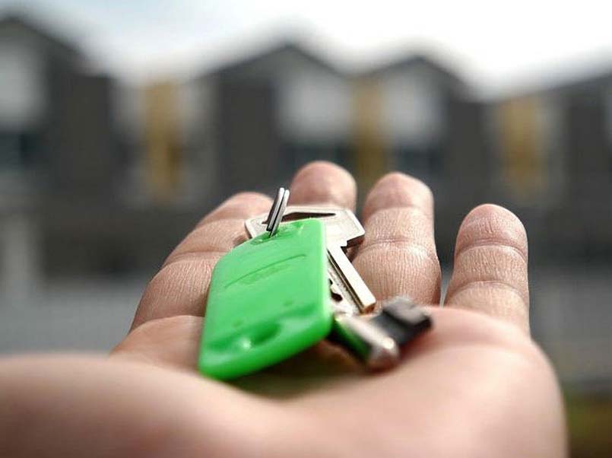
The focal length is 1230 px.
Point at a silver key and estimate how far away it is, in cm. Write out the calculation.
Pixel: (337, 259)
Endpoints: (295, 205), (372, 309)
Size in the image = √((372 - 295)² + (309 - 205)²) = 129 px
Physical size ≈ 3.5 cm
Distance from the camera = focal length · physical size / size in the image = 1230 · 3.5 / 129 = 33.4 cm
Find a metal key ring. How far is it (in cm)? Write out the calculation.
Pixel: (277, 211)
Endpoints: (270, 236), (284, 189)
Size in the image = √((284 - 270)² + (236 - 189)²) = 49 px
Physical size ≈ 1.4 cm
Distance from the camera = focal length · physical size / size in the image = 1230 · 1.4 / 49 = 35.1 cm
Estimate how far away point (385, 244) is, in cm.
34.9
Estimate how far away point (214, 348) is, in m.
0.28
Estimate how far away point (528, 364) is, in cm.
26.7
